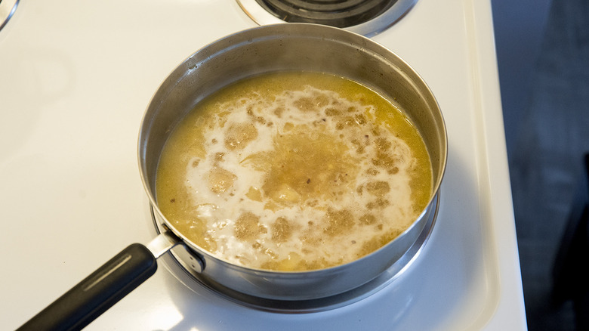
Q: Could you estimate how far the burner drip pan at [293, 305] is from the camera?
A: About 57.7 centimeters
